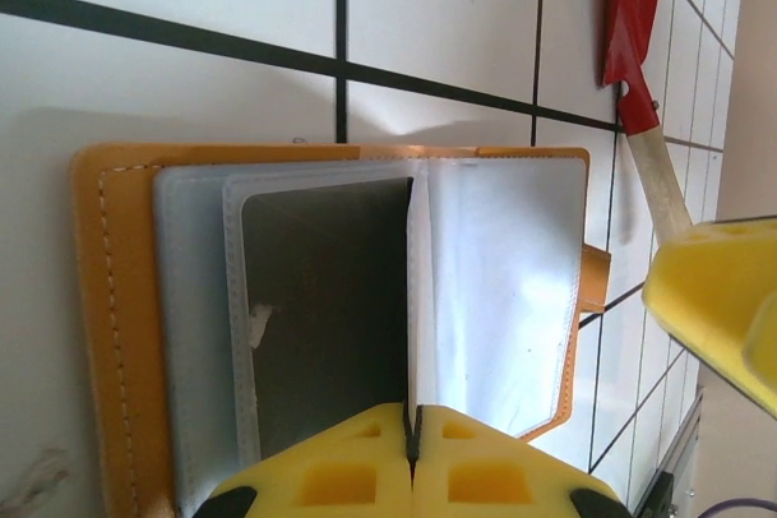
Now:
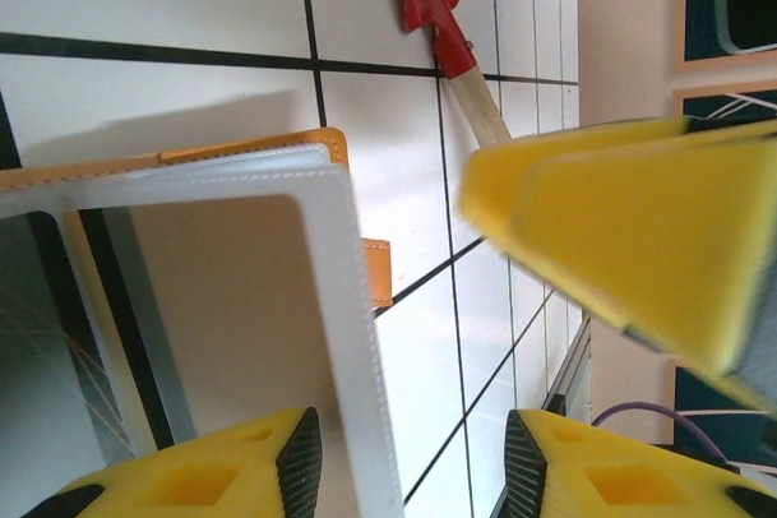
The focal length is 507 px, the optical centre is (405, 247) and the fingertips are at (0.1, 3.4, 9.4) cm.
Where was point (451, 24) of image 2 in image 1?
[640, 84]
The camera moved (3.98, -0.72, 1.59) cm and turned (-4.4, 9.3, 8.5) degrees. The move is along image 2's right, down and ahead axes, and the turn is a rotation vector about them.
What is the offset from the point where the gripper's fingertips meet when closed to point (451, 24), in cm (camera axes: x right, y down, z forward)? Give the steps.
Same point in image 1: (640, 84)
Lens distortion: small
Corrected for the turn = (640, 84) rotated by (4.4, -9.3, -8.5) degrees = (524, 24)
Parallax in x = 524 - 451 = 73 px
Pixels from centre = 524 - 405 = 119 px
Depth = (focal length * move right - pixels from centre * move ahead) / parallax = (507 * 3.98 - 119 * 1.59) / 73 = (2017.86 - 189.21) / 73 = 1828.65 / 73 = 25.1 cm
Right of the camera = (x - centre x) * depth / focal length = (451 - 405) * 25.1 / 507 = 2.3 cm
Down from the camera = (y - centre y) * depth / focal length = (24 - 247) * 25.1 / 507 = -11.0 cm
Offset = (right, down, depth) - fingertips = (2.3, -11.0, 25.1) - (0.1, 3.4, 9.4) = (2.2, -14.4, 15.7) cm
If I closed now, would that point be between the fingertips? no
